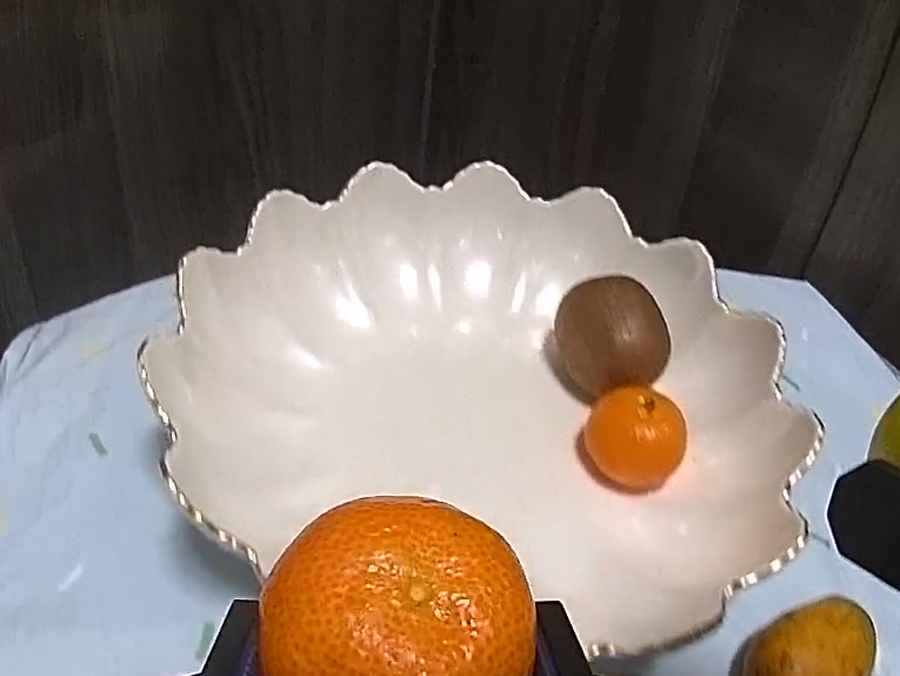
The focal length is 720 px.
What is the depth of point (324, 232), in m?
0.360
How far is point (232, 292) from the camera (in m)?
0.325
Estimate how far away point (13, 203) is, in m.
0.399
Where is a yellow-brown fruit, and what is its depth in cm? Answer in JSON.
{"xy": [807, 657], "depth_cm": 23.9}
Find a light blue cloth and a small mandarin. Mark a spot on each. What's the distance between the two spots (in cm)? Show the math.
Light blue cloth: pixel (52, 578), depth ~ 26.9 cm
Small mandarin: pixel (634, 437), depth ~ 30.2 cm
Offset in the image plane ~ 25.2 cm
Depth offset = 30.2 - 26.9 = 3.3 cm
Total distance = sqrt(offset in the image plane**2 + depth offset**2) = sqrt(25.2**2 + 3.3**2) = 25.4 cm
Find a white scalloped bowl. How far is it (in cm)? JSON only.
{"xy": [358, 390], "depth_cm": 35.2}
